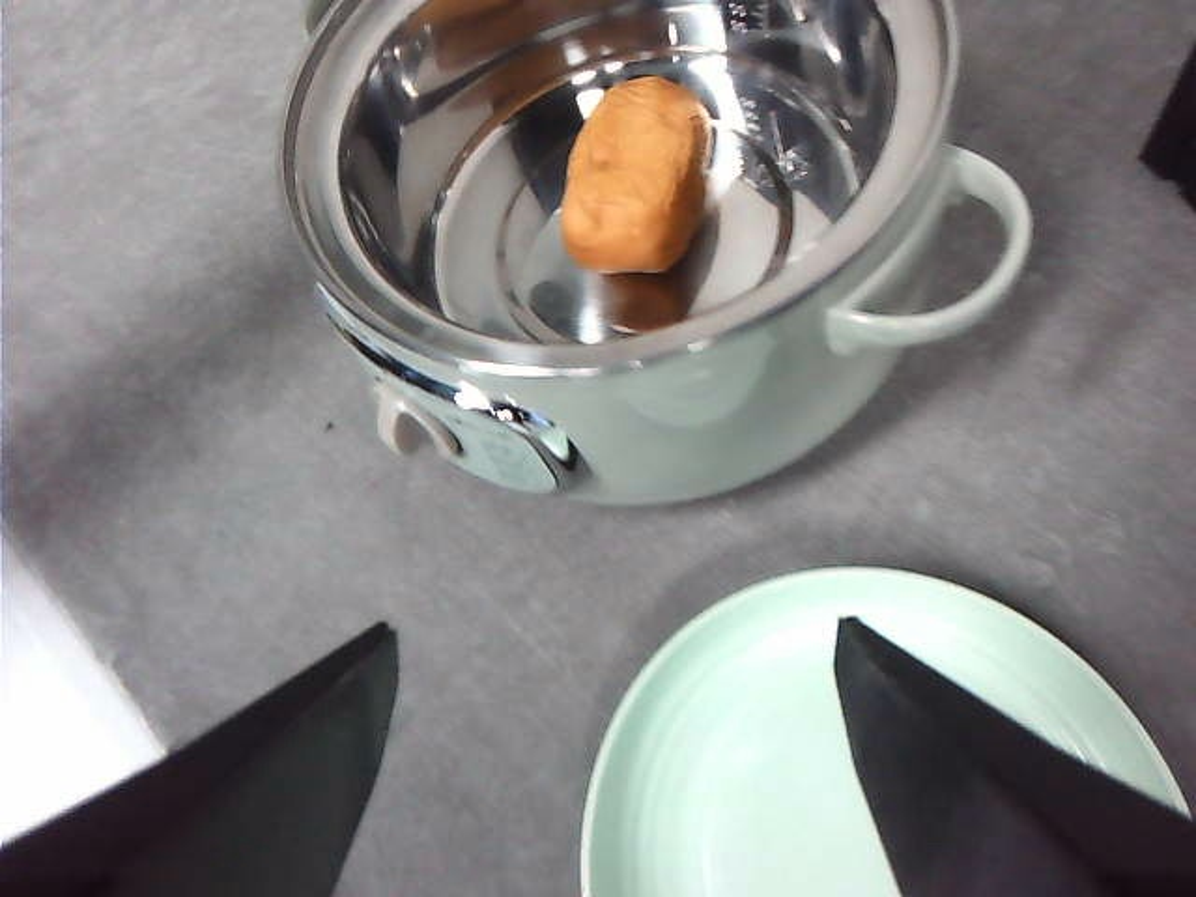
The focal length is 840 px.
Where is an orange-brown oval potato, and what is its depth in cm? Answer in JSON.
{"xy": [638, 159], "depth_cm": 32.2}
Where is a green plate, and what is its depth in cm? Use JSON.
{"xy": [724, 789], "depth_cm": 31.9}
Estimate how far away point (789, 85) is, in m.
0.376
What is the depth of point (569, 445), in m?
0.288
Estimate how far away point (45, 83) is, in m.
0.580
